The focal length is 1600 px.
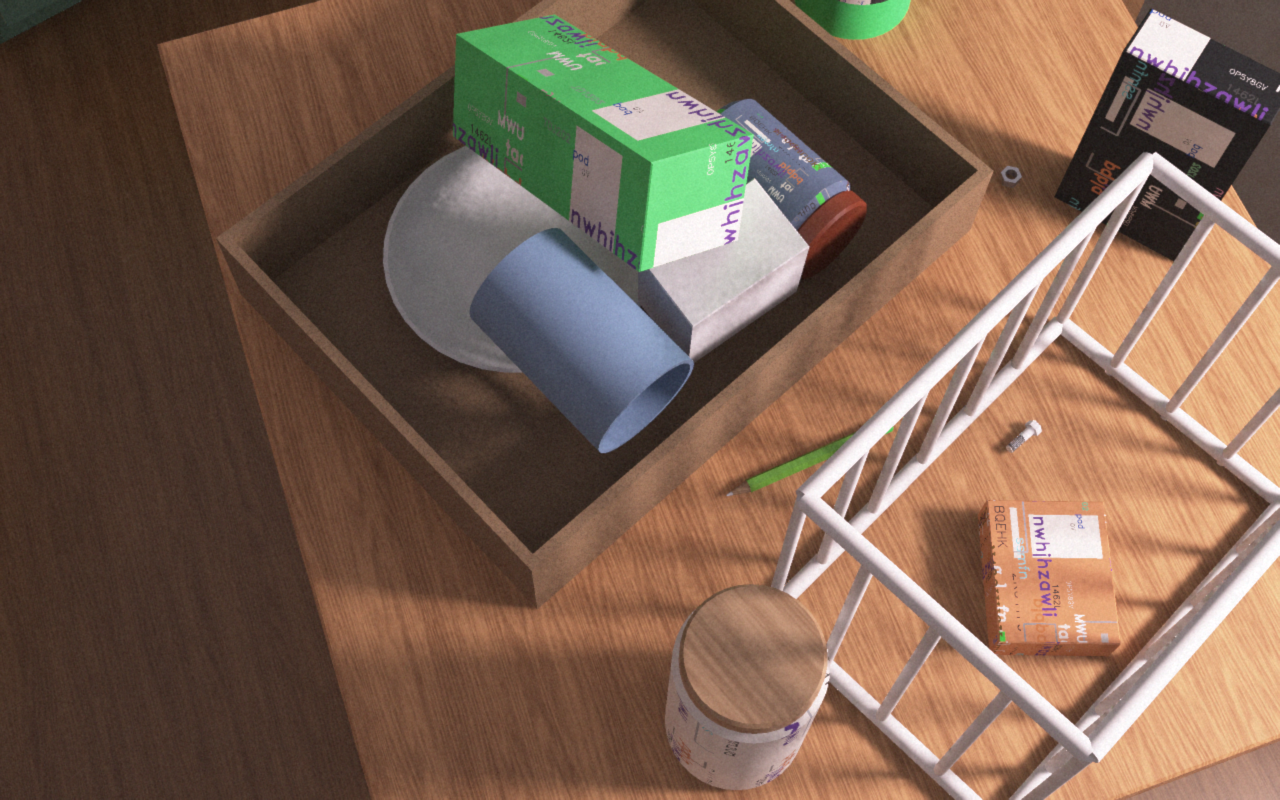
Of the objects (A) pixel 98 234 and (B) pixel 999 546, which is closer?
(B) pixel 999 546

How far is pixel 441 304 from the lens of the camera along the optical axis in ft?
3.492

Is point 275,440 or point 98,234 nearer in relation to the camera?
point 275,440

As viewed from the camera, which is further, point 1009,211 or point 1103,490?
point 1009,211

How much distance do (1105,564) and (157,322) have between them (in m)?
1.144

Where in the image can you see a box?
[1048,578]

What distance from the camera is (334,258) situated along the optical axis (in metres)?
1.088

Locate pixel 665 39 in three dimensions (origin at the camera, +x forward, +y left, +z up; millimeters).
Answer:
(1167, -19, 263)

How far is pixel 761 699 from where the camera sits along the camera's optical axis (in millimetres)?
816

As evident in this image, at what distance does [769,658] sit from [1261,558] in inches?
9.78

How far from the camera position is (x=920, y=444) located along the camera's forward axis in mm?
1040

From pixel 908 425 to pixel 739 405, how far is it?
14.3 centimetres

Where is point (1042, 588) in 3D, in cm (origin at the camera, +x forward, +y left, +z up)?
(97.2, -24.4, -11.4)

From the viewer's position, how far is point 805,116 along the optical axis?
114.1 cm

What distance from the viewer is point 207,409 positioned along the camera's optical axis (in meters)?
1.717

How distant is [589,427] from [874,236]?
294 mm

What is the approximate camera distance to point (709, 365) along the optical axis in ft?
3.472

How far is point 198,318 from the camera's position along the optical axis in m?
1.762
